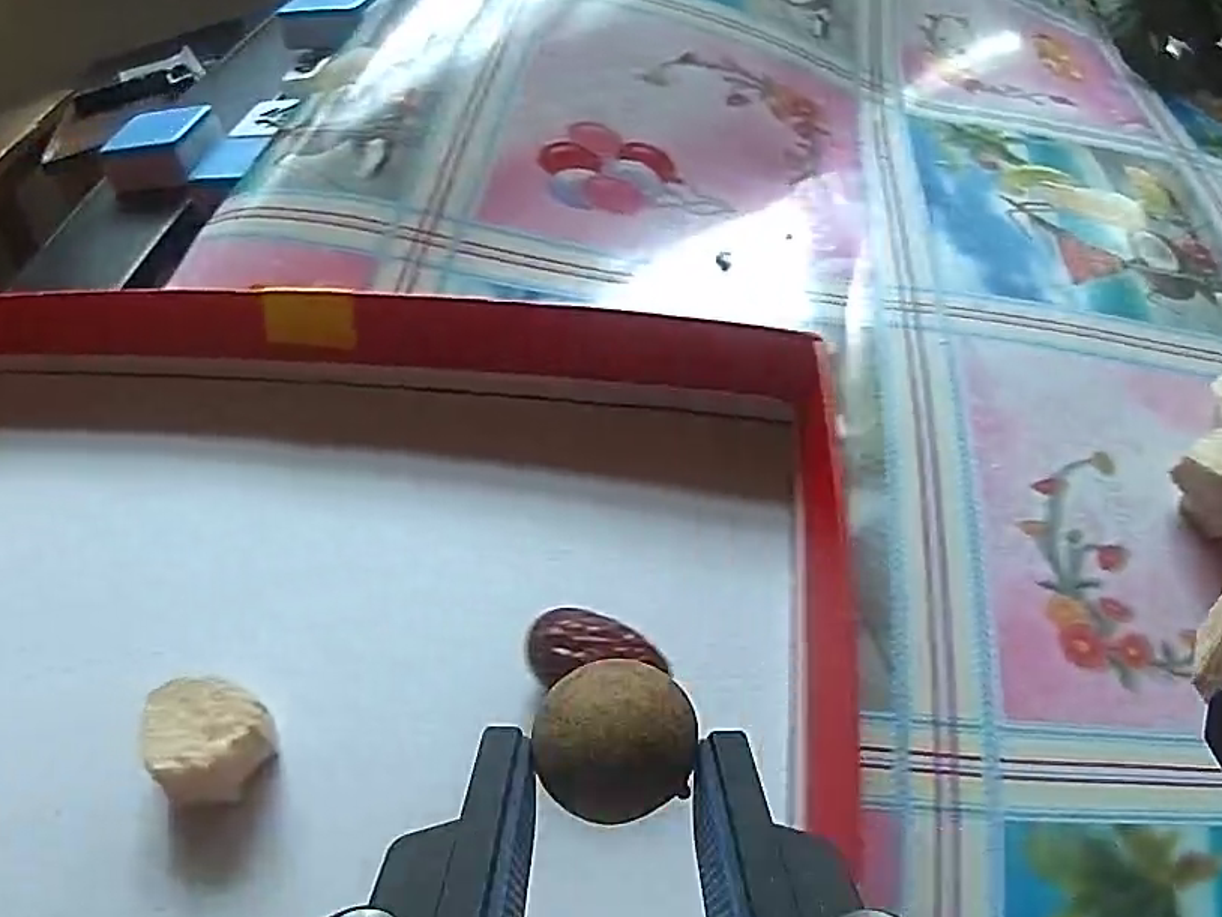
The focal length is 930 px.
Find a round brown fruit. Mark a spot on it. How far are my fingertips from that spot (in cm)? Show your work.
Where the fingertips would meet: pixel (607, 783), depth ≈ 13.1 cm
Round brown fruit: pixel (616, 724), depth ≈ 11.3 cm
Ahead = object depth - fingertip depth = 11.3 - 13.1 = -1.8 cm
Right of the fingertips ≈ 0.1 cm
Down from the fingertips ≈ -1.2 cm
Straight-line distance = √(ahead² + right² + down²) = √((-1.8)² + 0.1² + (-1.2)²) = 2.2 cm
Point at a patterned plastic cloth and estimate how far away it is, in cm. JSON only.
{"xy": [733, 59], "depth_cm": 32.4}
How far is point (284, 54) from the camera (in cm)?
36.2
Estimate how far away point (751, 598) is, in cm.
19.9
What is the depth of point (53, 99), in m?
1.053
